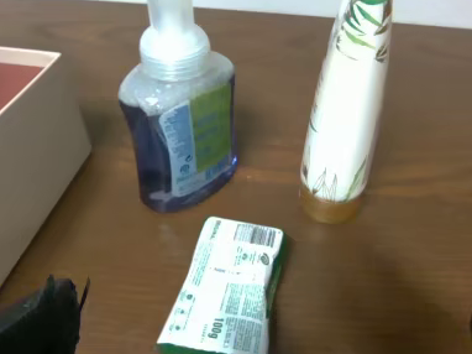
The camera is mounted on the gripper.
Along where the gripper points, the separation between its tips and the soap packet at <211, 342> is 7 centimetres.
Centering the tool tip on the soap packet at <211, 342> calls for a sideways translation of 3 centimetres left.
